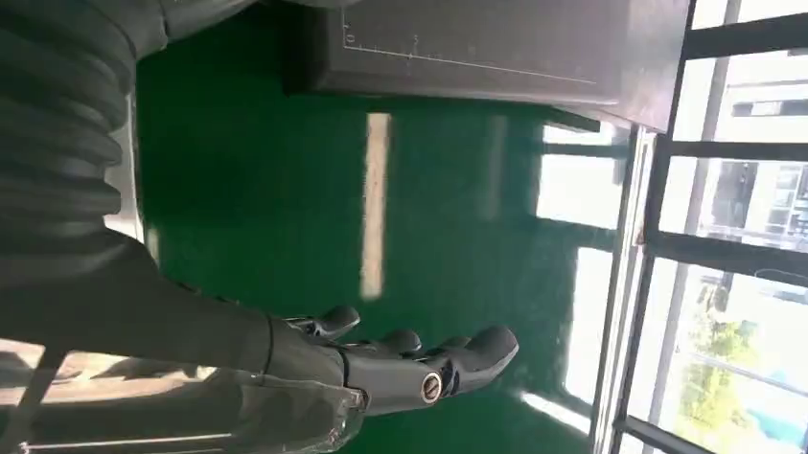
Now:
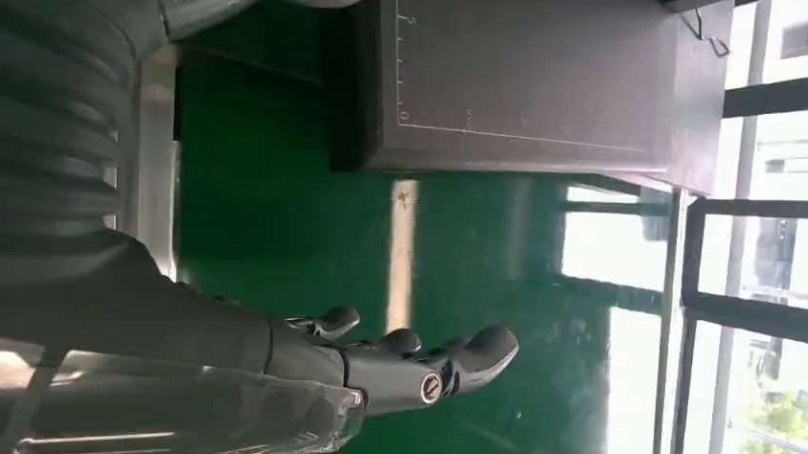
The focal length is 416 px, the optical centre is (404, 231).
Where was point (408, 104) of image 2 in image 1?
[354, 28]
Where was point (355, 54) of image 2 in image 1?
out of view
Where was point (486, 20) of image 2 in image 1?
out of view
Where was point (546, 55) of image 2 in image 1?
out of view
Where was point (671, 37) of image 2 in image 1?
out of view
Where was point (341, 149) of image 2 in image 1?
[292, 72]
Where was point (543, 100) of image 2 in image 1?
[492, 28]
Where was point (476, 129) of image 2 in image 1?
[423, 55]
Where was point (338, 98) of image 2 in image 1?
[288, 21]
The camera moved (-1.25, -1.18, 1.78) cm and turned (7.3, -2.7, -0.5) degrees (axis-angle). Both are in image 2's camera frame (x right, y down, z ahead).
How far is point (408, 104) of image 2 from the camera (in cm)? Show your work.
Same point in image 1: (354, 28)
Lens distortion: small
Without the rotation = (354, 28) rotated by (-7.3, 2.7, 0.5) degrees = (377, 90)
Disparity in x = 377 - 408 = -31 px
Pixels from centre = 377 - 404 = -27 px
Depth = (focal length * move right - pixels from centre * move ahead) / disparity = (416 * (-1.25) - (-27) * 1.78) / (-31) = (-520 - (-48.06)) / (-31) = -471.94 / (-31) = 15.2 cm
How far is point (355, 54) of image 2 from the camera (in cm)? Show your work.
Same point in image 1: out of view, so can't triangulate
Depth by eye ≈ 15.0 cm
